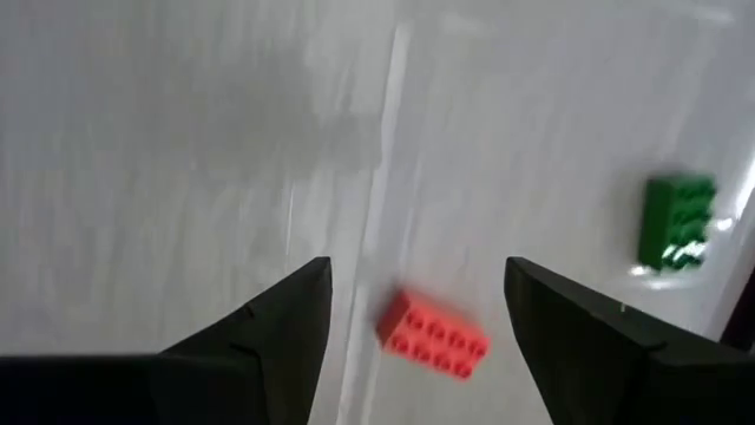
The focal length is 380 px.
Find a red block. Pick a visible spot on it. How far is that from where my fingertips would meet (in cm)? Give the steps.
Where the fingertips would meet: pixel (415, 278), depth ≈ 10.9 cm
Red block: pixel (433, 334), depth ≈ 22.5 cm
Ahead = object depth − fingertip depth = 22.5 − 10.9 = 11.6 cm
Right of the fingertips ≈ 2.2 cm
Down from the fingertips ≈ 5.3 cm
Straight-line distance = √(ahead² + right² + down²) = √(11.6² + 2.2² + 5.3²) = 12.9 cm
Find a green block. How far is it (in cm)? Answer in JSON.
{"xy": [676, 221], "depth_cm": 24.2}
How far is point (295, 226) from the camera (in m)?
0.20
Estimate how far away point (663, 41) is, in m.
0.23
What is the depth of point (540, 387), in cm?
8.6
